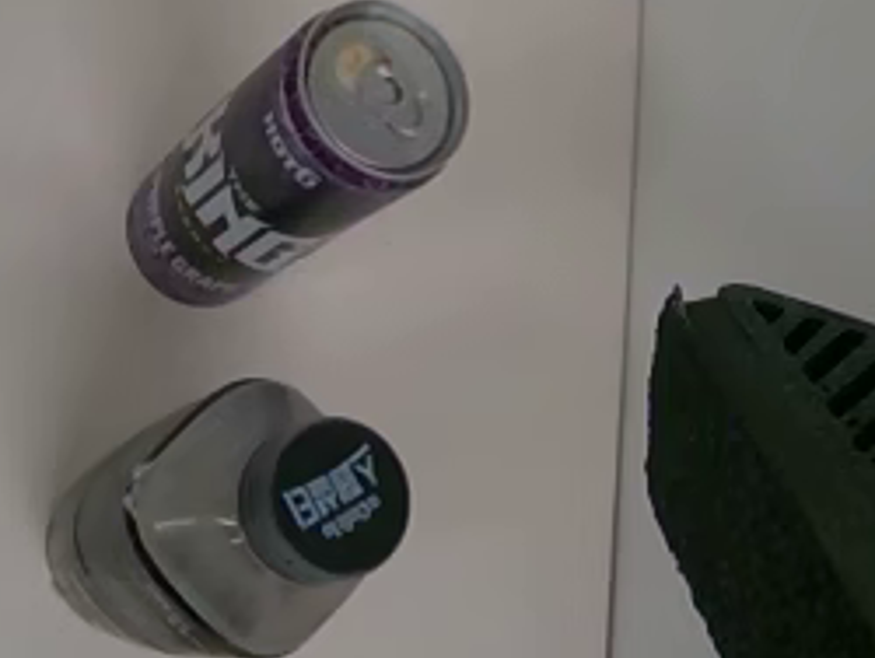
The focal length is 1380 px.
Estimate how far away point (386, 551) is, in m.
0.34
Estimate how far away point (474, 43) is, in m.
0.60
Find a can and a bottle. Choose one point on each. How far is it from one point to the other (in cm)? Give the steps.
Can: pixel (344, 120), depth ≈ 38.2 cm
Bottle: pixel (222, 533), depth ≈ 35.0 cm
Offset across the image ≈ 11.3 cm
Depth offset = 38.2 - 35.0 = 3.2 cm
Total distance = sqrt(offset across the image^2 + depth offset^2) = sqrt(11.3^2 + 3.2^2) = 11.7 cm
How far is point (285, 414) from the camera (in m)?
0.37
